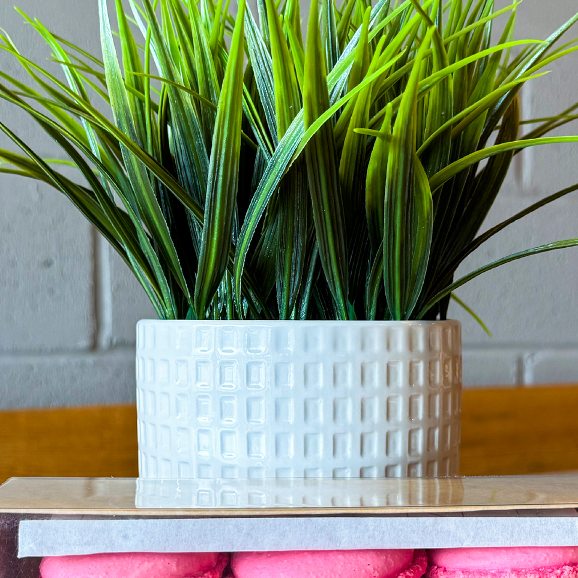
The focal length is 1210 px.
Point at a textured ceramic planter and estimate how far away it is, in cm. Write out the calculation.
Location: (298, 398)
Edges: (136, 395), (458, 398)
Apparent size = √((458 - 136)² + (398 - 395)²) = 322 px
True size ≈ 9.5 cm
Distance from the camera = focal length · true size / apparent size = 1210 · 9.5 / 322 = 35.7 cm
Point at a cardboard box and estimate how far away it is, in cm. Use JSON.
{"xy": [290, 527], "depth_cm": 30.0}
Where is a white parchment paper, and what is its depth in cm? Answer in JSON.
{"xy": [300, 534], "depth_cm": 30.1}
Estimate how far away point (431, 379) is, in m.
0.366
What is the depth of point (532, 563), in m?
0.310
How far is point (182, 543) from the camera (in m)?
0.300
